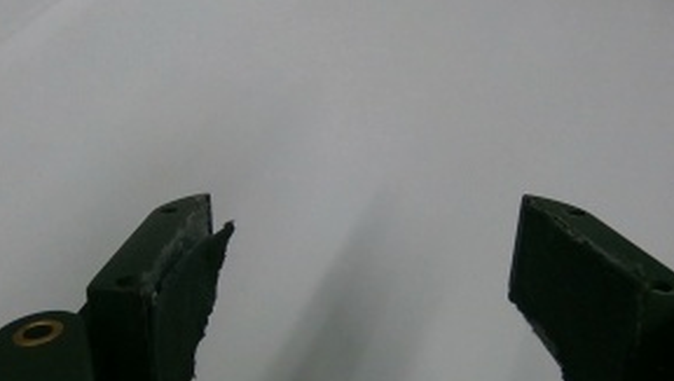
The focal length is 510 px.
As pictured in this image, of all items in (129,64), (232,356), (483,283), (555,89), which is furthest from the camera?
(555,89)

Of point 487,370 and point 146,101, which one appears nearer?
point 487,370

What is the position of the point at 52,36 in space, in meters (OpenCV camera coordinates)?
(-0.118, -0.064, 0.207)

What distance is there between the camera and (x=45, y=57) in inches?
7.90

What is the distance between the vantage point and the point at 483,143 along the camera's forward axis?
21.3 centimetres

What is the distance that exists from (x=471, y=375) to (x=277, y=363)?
62 mm

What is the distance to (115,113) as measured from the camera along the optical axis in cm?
19.2

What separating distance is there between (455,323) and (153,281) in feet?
0.41

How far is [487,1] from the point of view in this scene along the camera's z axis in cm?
26.1

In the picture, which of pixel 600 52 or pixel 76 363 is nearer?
pixel 76 363

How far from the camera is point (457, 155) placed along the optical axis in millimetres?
208

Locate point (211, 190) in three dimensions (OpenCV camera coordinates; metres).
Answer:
(-0.045, 0.000, 0.182)

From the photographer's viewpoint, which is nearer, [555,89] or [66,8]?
[66,8]

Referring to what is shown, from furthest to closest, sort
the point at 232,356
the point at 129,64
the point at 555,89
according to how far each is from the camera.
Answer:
the point at 555,89, the point at 129,64, the point at 232,356

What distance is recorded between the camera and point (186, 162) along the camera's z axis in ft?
0.61

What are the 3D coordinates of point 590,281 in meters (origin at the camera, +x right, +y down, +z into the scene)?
(0.039, 0.014, 0.079)

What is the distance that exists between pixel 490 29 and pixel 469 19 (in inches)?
0.44

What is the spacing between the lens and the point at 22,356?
2.39 inches

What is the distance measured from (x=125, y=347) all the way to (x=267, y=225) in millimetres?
112

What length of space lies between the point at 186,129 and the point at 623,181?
0.591ft

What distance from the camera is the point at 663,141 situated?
9.08 inches

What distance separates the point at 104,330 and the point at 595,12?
0.28 m

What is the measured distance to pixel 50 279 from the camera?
157 millimetres
